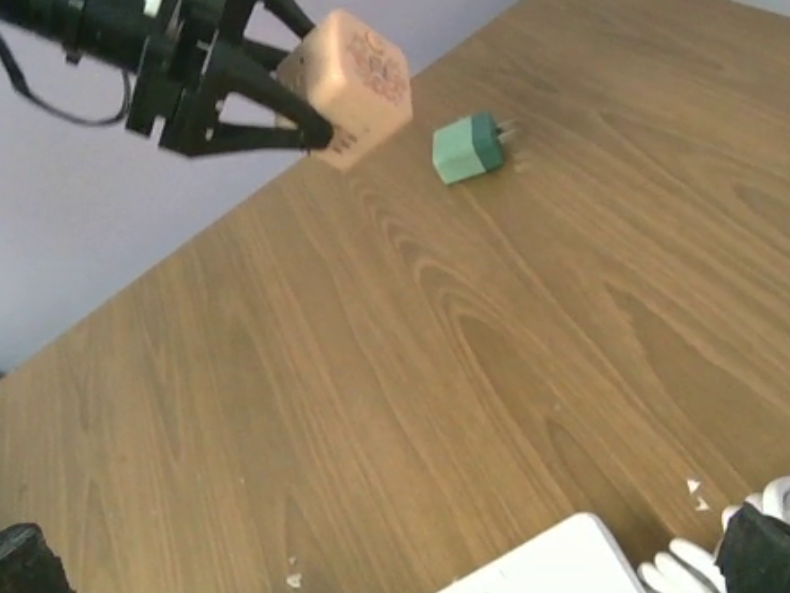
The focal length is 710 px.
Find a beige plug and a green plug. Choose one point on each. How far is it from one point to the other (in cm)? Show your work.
Beige plug: pixel (354, 74), depth ~ 36.2 cm
Green plug: pixel (465, 146), depth ~ 48.8 cm
Gap in the image plane ~ 7.1 cm
Depth gap = 48.8 - 36.2 = 12.6 cm
Straight-line distance = sqrt(gap in the image plane**2 + depth gap**2) = sqrt(7.1**2 + 12.6**2) = 14.5 cm
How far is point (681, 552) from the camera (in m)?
0.257
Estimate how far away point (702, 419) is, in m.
0.316
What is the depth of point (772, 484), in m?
0.261
